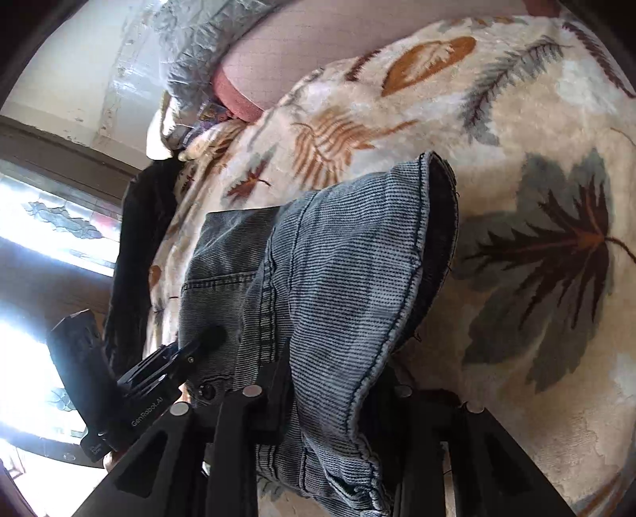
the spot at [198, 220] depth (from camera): 43.5 centimetres
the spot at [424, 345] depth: 13.1 centimetres
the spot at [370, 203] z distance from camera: 8.3 centimetres
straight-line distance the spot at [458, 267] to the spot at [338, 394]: 10.5 centimetres
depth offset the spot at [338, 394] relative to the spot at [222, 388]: -10.0 centimetres
